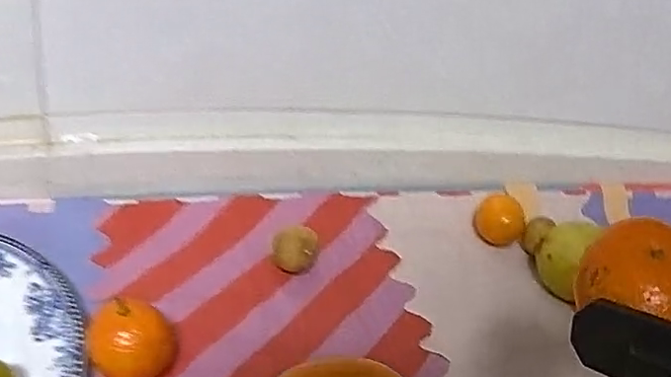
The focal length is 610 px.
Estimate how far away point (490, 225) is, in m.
0.38
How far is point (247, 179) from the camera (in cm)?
38.2
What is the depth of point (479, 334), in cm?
32.5
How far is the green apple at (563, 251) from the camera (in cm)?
36.3
